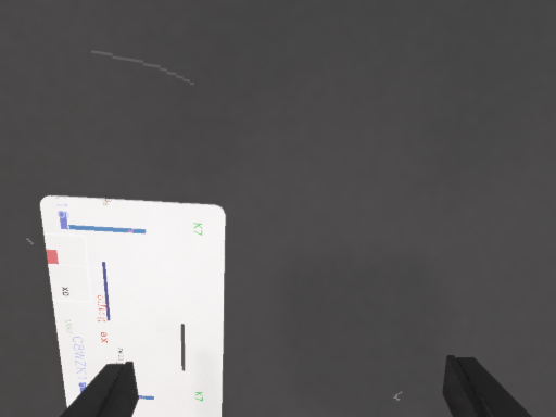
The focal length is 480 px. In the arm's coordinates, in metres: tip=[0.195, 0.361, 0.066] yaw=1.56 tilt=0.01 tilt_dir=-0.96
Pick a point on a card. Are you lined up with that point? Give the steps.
Card: pixel (140, 298)
Going straight down, the gripper lands at: (288, 261)
Offset right in the picture ≈ -0.047 m
Offset up in the picture ≈ -0.012 m
Picture right, in the arm's axes = (cos(yaw), sin(yaw)) = (cos(1.56), sin(1.56)) = (0.011, 1.000)
Picture up, in the arm's axes = (-sin(yaw), cos(yaw)) = (-1.000, 0.011)
Move = offset right × picture right + offset up × picture up = -0.047 × (0.011, 1.000) + (-0.012) × (-1.000, 0.011) = (0.011, -0.047) m
New position = tip + move = (0.195, 0.361) + (0.011, -0.047) = (0.206, 0.314) m
Distance to move = √(0.011² + (-0.047)²) = 0.048 m
Lined up (within 0.02 m)? 0.048 ≥ 0.02, so no
